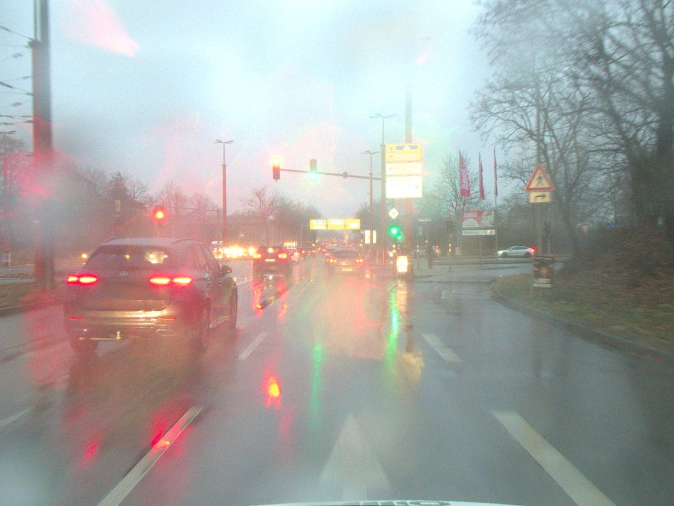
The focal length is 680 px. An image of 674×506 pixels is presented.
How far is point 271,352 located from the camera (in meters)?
9.74

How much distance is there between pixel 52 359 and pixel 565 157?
764 inches

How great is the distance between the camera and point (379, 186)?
3804 cm

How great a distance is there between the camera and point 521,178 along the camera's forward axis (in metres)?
19.6

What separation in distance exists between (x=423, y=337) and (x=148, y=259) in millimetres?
30368

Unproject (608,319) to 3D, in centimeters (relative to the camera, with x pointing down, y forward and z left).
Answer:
(126, 1328, -538)

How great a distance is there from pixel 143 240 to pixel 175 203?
60 cm

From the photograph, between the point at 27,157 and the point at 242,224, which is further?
the point at 242,224

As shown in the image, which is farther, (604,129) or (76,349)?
(604,129)

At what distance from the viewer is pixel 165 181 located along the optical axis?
873cm

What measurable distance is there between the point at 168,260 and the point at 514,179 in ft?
43.3

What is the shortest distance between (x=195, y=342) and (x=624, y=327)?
7.72 metres

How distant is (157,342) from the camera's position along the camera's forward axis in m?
8.58

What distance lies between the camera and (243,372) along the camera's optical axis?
8551mm

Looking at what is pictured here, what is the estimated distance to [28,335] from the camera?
848 centimetres

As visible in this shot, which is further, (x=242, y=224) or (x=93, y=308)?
(x=242, y=224)

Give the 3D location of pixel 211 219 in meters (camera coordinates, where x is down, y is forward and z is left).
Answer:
(-3.30, 71.47, 13.07)

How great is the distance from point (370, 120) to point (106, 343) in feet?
101

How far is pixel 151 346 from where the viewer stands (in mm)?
8551

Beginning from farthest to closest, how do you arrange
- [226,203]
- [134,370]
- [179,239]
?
[226,203] → [179,239] → [134,370]

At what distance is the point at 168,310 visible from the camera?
28.4 feet

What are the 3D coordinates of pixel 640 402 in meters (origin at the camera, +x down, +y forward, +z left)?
(1.44, 6.82, -3.09)

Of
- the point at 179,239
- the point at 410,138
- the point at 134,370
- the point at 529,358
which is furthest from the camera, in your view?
the point at 410,138
